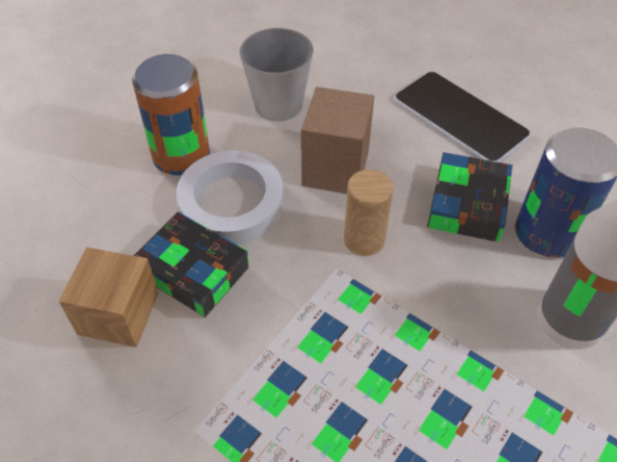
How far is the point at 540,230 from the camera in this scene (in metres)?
0.659

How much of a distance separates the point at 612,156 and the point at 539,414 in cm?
23.2

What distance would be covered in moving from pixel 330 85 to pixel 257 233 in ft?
0.822

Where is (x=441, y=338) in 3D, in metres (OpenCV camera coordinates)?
(0.122, 0.099, 0.630)

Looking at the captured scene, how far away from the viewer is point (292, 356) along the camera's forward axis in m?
0.618

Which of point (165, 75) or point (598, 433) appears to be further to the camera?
point (165, 75)

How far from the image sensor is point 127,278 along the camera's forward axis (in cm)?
59.7

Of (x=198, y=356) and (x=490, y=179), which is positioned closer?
(x=198, y=356)

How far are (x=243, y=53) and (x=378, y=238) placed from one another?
269mm

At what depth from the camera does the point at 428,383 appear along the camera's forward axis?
60.3cm

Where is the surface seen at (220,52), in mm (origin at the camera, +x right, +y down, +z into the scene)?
(-115, -234, 884)

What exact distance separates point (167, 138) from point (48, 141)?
179 mm

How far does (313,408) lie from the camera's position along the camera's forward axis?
58.8 cm

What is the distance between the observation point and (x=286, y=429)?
1.890ft

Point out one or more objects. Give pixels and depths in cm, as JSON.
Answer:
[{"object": "box", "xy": [335, 139], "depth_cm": 67.4}, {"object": "cube", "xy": [110, 296], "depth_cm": 58.5}, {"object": "cup", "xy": [277, 57], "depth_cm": 80.6}]

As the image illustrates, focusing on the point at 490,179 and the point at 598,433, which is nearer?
the point at 598,433

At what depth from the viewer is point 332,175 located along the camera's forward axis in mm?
717

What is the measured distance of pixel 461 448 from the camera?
568mm
